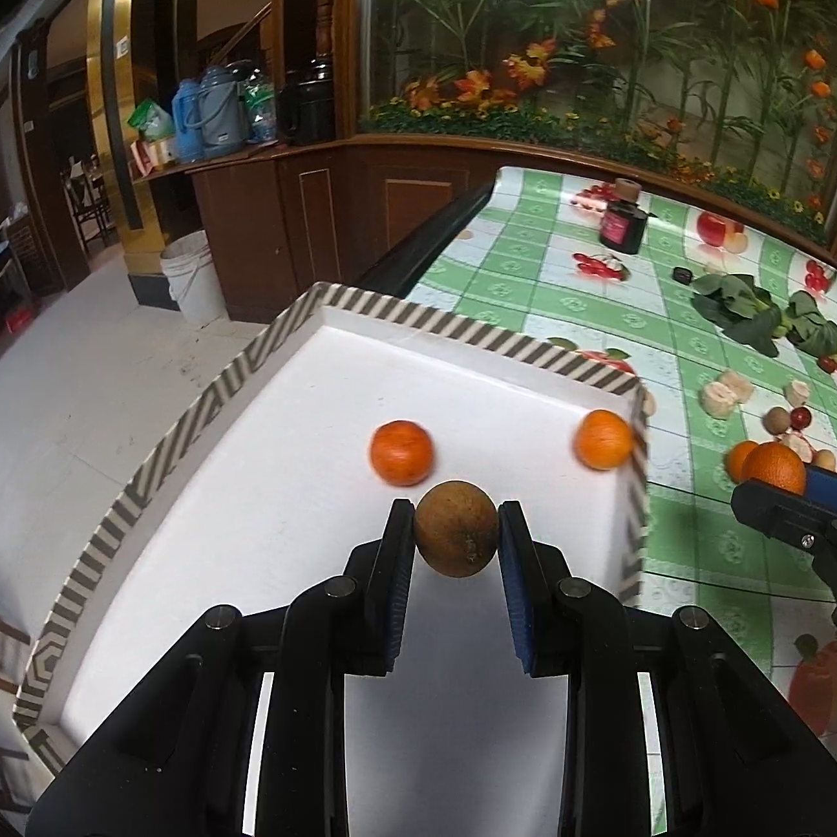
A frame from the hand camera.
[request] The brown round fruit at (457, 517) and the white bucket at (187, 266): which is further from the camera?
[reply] white bucket
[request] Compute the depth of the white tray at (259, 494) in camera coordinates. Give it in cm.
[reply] 18.2
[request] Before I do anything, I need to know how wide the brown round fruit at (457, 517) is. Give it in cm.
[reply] 2.3
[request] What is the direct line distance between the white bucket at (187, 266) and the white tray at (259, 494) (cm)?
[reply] 167.9
